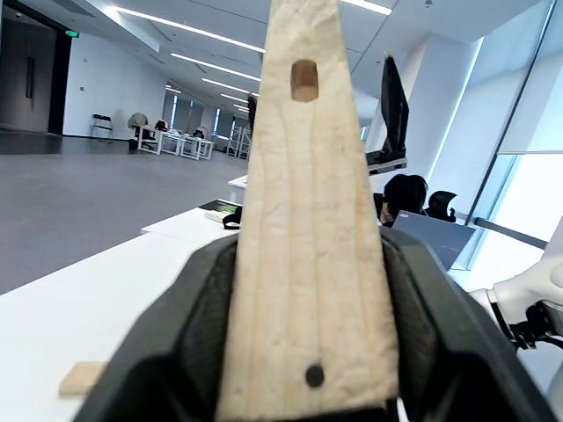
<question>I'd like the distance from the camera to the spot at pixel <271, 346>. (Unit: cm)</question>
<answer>6.2cm</answer>
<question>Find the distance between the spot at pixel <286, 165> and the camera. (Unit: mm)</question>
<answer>84mm</answer>
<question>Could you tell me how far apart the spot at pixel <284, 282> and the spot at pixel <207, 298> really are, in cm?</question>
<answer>1.9cm</answer>
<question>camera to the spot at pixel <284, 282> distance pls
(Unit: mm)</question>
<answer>69mm</answer>
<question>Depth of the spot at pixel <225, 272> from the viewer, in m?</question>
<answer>0.069m</answer>
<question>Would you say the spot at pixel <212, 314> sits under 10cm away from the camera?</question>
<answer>yes</answer>
